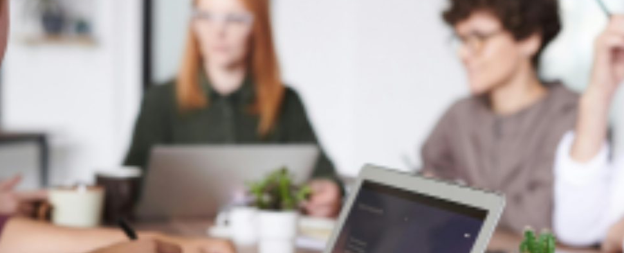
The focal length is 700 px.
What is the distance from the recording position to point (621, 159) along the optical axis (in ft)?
5.63

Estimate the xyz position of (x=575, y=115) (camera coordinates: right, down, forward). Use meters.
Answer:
(0.78, -0.03, 2.06)

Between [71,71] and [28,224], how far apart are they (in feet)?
12.1

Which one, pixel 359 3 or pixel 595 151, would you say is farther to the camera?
pixel 359 3

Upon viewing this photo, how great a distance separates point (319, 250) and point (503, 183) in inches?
34.4

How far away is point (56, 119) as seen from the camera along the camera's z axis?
4.80 metres

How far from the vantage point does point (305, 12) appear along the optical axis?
519cm

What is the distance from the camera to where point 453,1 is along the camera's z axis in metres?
2.36

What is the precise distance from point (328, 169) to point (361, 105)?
3.19m

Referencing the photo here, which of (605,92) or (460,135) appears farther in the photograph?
(460,135)

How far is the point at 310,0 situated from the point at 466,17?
299cm

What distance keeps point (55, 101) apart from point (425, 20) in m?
2.63

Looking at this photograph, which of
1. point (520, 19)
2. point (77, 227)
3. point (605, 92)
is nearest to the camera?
point (77, 227)

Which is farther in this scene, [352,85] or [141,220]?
[352,85]

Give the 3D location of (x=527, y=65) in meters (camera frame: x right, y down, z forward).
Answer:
(0.70, -0.20, 2.27)

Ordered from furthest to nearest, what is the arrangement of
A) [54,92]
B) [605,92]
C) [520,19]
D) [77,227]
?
[54,92] > [520,19] > [605,92] > [77,227]

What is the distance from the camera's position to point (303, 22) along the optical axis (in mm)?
5199

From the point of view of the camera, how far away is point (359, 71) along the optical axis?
205 inches

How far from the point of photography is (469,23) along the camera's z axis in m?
2.27

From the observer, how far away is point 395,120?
16.9ft

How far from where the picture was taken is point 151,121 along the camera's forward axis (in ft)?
8.06

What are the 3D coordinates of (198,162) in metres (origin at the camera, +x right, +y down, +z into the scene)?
(-0.27, 0.09, 1.69)

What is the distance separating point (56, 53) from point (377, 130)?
7.57ft
